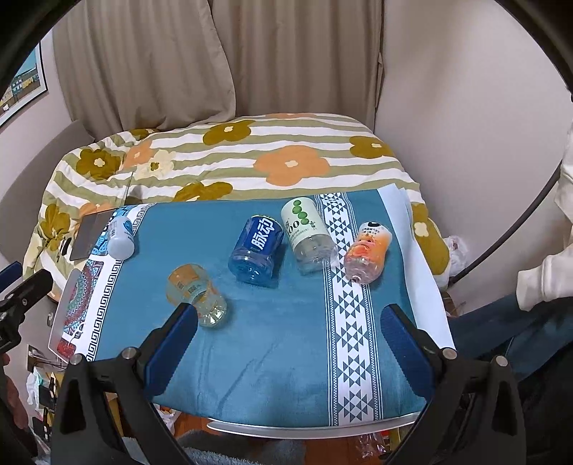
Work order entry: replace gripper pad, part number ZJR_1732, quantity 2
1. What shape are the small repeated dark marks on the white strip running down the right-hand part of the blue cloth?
They are small triangles.
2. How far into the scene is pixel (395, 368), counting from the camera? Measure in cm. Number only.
23.8
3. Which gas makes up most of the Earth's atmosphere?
Nitrogen makes up most of the Earth's atmosphere.
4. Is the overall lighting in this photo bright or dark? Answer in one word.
Bright
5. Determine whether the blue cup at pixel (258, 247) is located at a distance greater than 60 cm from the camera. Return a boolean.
false
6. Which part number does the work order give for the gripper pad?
ZJR_1732
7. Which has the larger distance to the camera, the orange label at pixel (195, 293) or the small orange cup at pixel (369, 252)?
small orange cup
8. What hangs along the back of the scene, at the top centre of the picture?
It is a greyish-beige curtain.
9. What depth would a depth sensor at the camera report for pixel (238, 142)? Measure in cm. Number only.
94.1
